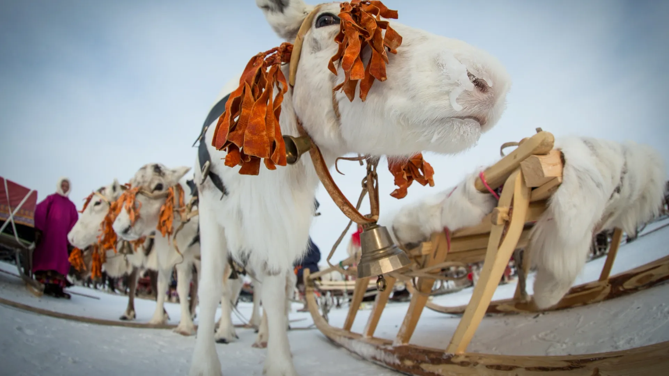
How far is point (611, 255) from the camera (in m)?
2.271
